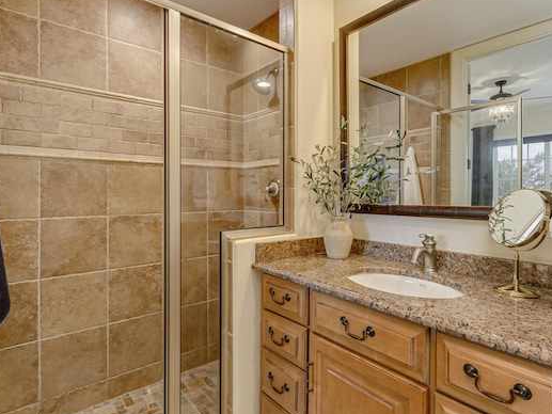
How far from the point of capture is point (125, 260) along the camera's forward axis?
191 centimetres

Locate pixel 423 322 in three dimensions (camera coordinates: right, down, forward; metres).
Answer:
(0.39, 0.30, 0.83)

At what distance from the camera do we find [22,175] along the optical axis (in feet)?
5.25

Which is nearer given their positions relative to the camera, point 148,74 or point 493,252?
point 493,252

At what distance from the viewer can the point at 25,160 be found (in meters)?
1.60

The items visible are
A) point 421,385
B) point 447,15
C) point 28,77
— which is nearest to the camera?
point 421,385

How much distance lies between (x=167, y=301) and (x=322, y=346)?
676 mm

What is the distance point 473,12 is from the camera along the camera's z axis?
1221 millimetres

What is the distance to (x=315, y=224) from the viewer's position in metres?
1.70

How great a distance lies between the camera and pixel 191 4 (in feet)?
6.87

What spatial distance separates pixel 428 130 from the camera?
4.44ft

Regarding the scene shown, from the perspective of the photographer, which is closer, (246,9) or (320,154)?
(320,154)

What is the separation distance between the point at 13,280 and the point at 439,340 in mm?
1881

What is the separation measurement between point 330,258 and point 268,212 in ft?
1.26

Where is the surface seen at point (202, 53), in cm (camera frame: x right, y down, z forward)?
(-33, -69, 144)

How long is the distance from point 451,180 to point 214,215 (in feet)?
3.40

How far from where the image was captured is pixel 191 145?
4.63 ft

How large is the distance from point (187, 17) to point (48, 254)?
1365mm

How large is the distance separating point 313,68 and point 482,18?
76 centimetres

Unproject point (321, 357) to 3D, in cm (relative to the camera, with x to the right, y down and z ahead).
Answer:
(17, 54, 115)

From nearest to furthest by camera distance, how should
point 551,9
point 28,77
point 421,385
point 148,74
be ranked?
point 421,385 < point 551,9 < point 28,77 < point 148,74

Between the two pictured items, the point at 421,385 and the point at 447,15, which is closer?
the point at 421,385

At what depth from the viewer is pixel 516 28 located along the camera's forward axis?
1108 millimetres
